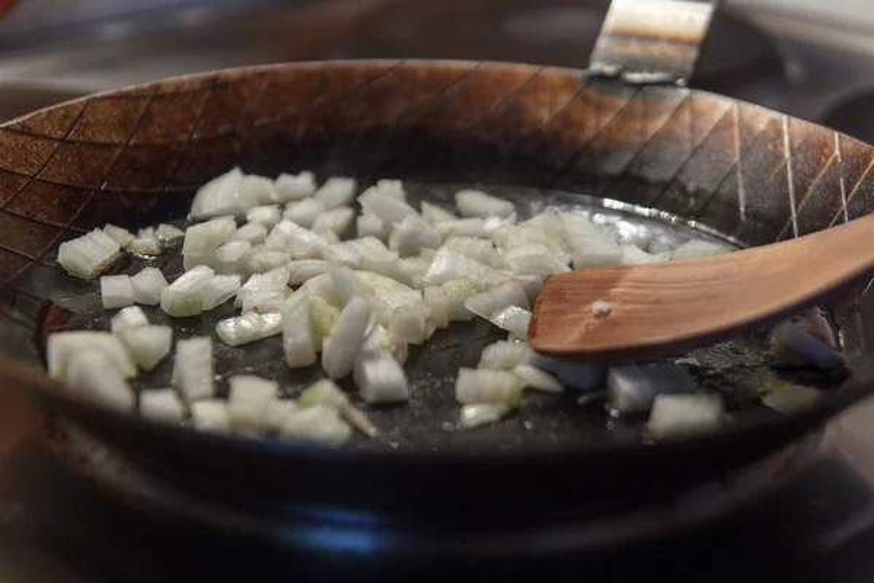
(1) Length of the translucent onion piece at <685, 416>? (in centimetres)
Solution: About 1.7cm.
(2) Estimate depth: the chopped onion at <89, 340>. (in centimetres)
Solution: About 28.4cm.
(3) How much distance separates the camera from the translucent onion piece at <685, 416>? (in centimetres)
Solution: About 27.3cm.
